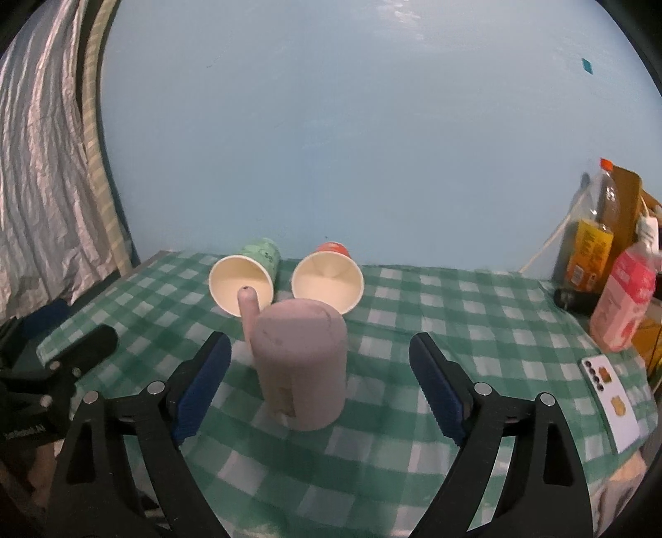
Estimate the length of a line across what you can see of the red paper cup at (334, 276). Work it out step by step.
True size: about 8.5 cm
Edge pixels: (298, 263), (364, 287)
Apparent size = sqrt((364 - 298)^2 + (287 - 263)^2) = 70 px
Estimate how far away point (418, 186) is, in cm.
36.7
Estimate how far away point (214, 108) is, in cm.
36.7
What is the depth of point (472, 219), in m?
0.367
